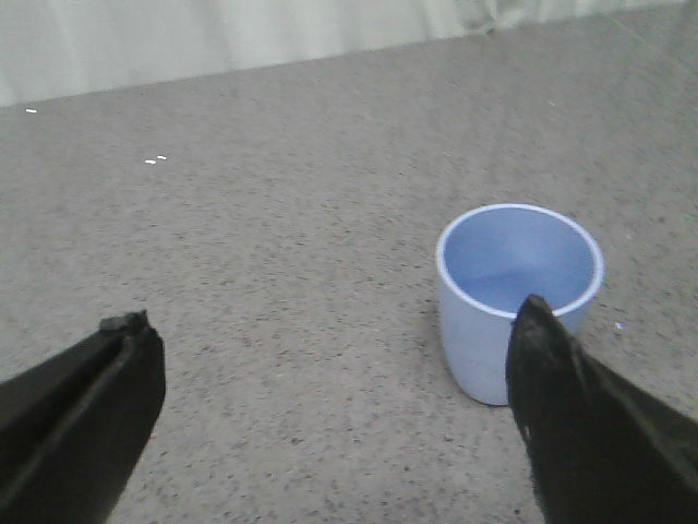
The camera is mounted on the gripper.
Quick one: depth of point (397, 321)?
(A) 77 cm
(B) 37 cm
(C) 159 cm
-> B
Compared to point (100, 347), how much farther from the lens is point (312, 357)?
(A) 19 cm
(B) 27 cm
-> B
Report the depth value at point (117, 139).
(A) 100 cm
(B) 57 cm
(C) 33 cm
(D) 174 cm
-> B
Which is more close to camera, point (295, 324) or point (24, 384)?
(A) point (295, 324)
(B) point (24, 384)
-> B
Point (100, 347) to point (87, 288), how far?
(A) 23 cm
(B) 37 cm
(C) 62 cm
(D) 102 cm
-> B
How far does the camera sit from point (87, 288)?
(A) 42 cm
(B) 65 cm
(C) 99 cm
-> A
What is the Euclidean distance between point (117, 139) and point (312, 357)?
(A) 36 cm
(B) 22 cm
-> A
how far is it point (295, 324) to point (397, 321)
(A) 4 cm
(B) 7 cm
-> B
